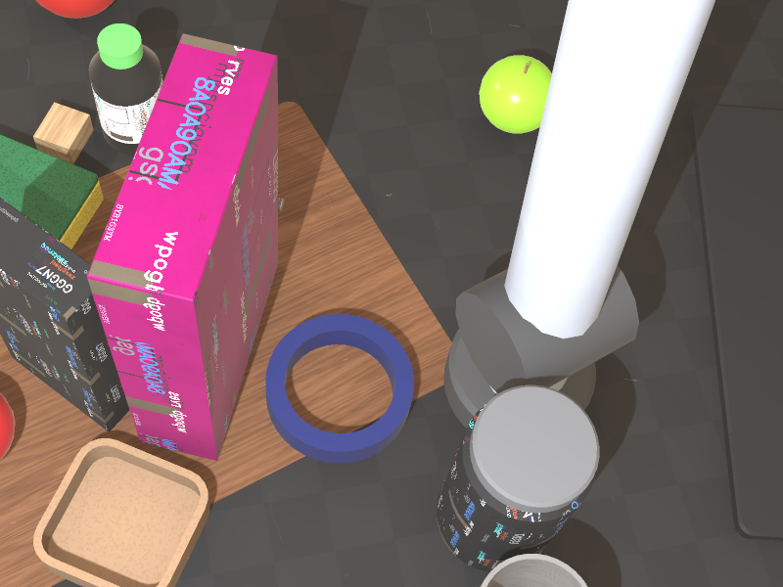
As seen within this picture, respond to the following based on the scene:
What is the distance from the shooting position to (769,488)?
0.790 m

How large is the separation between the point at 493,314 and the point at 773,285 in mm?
290

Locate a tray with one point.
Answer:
(122, 519)

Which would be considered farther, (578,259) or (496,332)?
(496,332)

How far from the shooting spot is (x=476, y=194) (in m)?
0.891

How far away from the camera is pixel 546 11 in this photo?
0.981 meters

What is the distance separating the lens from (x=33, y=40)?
0.920 m

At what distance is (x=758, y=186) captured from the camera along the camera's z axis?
2.963ft

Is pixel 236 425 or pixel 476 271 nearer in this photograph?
pixel 236 425

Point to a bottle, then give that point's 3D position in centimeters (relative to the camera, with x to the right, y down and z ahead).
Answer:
(124,85), at (-18.8, -14.7, 81.1)

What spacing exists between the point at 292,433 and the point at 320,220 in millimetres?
182

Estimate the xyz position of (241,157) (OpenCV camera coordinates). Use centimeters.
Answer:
(-7.8, -7.1, 59.9)

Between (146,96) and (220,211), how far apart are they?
0.906 feet

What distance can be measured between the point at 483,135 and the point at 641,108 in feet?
1.349

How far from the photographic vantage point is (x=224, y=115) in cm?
60.9

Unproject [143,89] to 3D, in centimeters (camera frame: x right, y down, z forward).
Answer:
(-17.7, -14.5, 81.8)

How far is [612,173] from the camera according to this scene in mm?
550

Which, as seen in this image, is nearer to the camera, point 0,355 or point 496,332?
point 496,332

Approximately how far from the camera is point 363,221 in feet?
2.858
